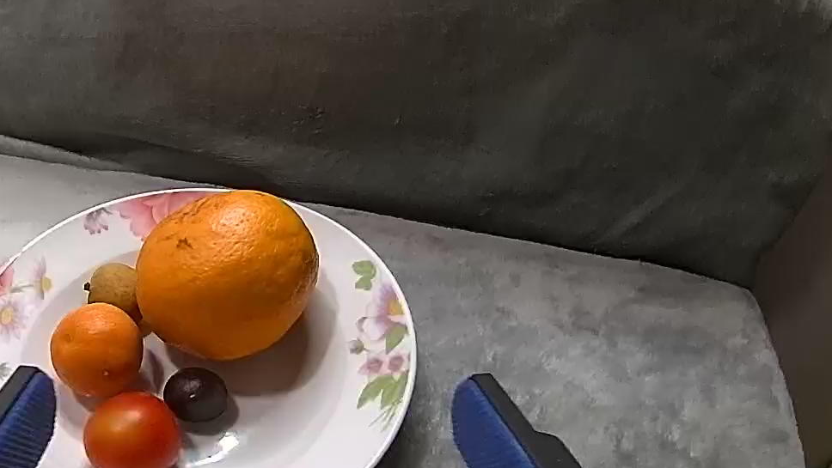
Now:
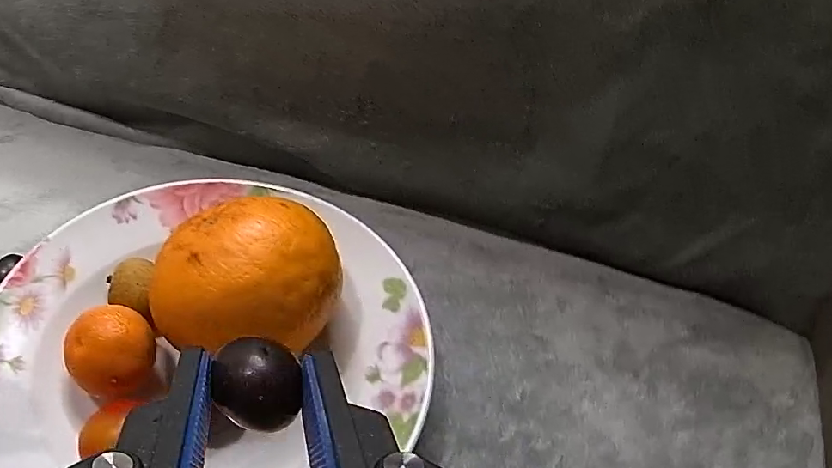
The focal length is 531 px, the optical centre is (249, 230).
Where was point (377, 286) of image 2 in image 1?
[348, 270]
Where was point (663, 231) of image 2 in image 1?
[600, 205]
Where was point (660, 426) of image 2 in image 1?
[627, 373]
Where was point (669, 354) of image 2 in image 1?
[623, 312]
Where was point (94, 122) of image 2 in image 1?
[48, 152]
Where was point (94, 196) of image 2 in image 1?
[60, 214]
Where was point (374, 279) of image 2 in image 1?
[344, 264]
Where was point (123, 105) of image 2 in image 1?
[78, 132]
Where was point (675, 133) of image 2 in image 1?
[602, 114]
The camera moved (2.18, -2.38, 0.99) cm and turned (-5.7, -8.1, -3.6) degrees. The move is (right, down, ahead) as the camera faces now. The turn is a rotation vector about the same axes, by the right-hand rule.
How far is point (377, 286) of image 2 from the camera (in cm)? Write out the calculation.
Same point in image 1: (348, 270)
Lens distortion: small
With the camera's turn undone = (348, 270) rotated by (5.7, 8.1, 3.6) degrees = (427, 226)
Shift in y = 226 − 286 = -60 px
Pixels from centre = 226 − 230 = -4 px
Depth = (focal length × move down − pixels from centre × move ahead) / shift = (531 × (-2.38) − (-4) × 0.99) / (-60) = (-1263.78 − (-3.96)) / (-60) = -1259.82 / (-60) = 21.0 cm
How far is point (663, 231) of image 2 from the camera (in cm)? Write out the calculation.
Same point in image 1: (600, 205)
Lens distortion: too large to triangulate
Estimated depth ≈ 20.2 cm
